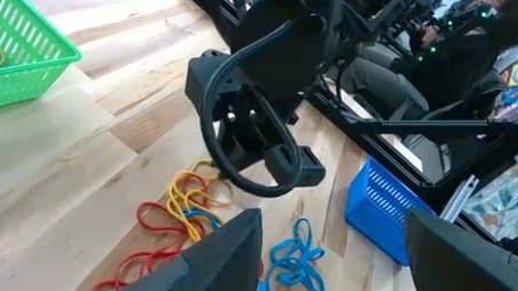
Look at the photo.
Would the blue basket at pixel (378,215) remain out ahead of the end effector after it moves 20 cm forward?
Yes.
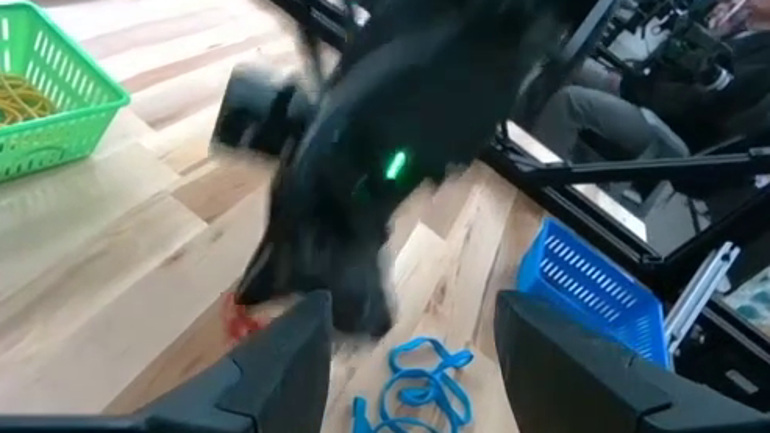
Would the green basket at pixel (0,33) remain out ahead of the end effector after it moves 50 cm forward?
No.
